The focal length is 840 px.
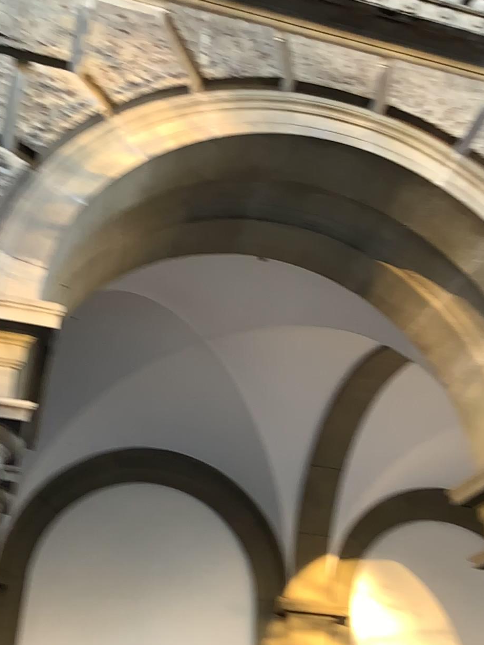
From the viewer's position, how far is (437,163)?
14.3 feet

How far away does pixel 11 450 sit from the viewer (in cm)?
312

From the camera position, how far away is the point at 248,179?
14.6ft

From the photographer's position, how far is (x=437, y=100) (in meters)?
4.49

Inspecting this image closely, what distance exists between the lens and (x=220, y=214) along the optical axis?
4713 mm

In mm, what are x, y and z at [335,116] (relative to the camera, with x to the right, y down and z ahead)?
(470, -1042, 4322)

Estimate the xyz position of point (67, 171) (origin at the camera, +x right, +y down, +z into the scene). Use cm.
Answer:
(-76, -66, 369)

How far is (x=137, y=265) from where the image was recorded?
4796 millimetres

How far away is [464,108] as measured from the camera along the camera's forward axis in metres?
4.48

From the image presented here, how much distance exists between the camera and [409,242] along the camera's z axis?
470 centimetres

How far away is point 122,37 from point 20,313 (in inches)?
66.6

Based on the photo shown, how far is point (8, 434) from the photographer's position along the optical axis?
3.10 m

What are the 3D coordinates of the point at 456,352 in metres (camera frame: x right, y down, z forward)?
(1.25, 0.17, 4.85)
